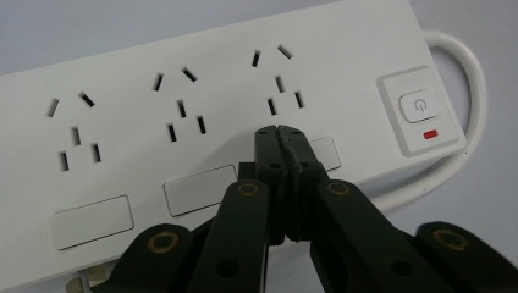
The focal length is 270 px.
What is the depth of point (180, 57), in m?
0.12
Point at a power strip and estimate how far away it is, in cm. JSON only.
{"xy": [132, 121], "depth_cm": 11.1}
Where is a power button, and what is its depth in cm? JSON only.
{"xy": [418, 103], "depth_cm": 11.8}
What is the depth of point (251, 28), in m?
0.12
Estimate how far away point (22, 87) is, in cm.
11.1
